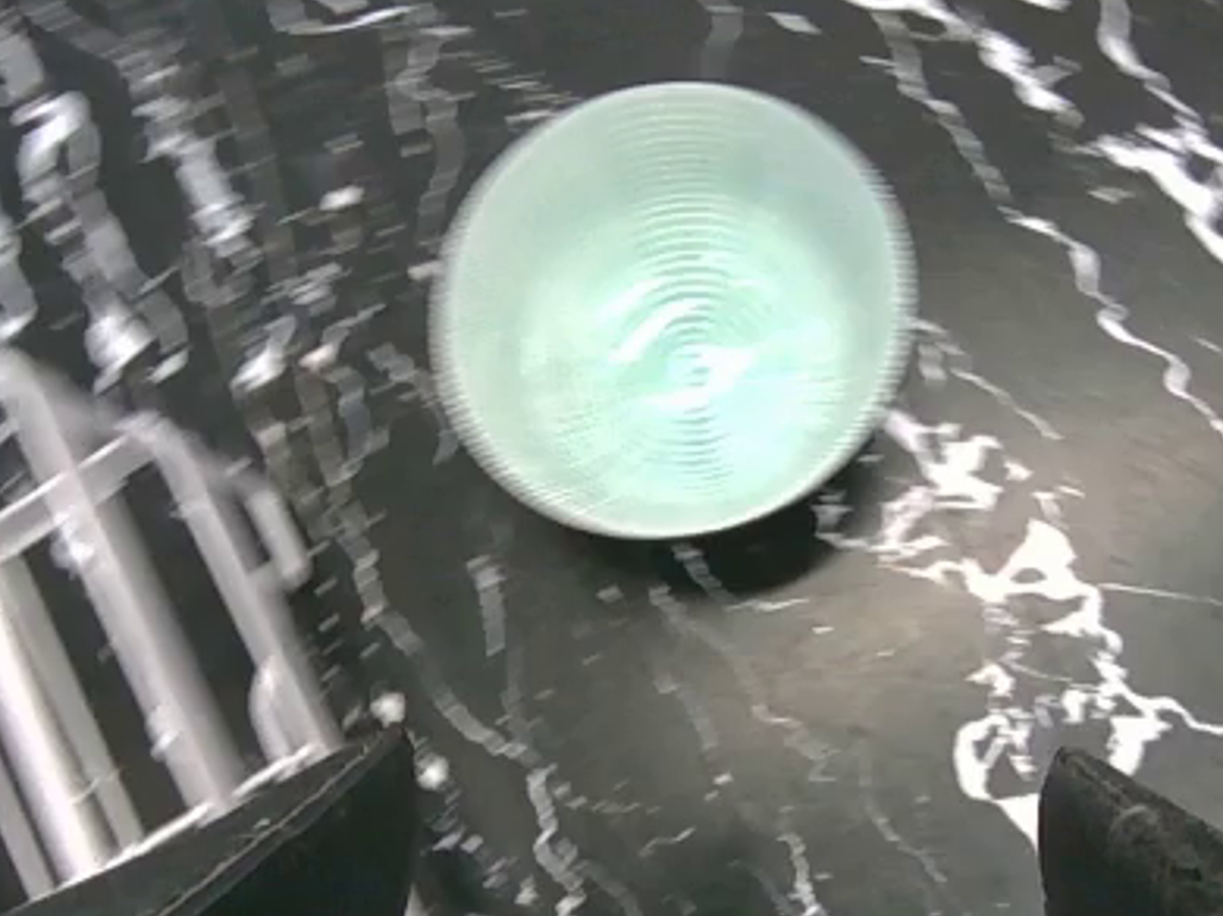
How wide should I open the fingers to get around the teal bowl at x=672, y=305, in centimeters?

Just about 11.1 centimeters.

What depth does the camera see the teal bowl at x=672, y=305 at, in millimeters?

Roughly 315 millimeters from the viewpoint.

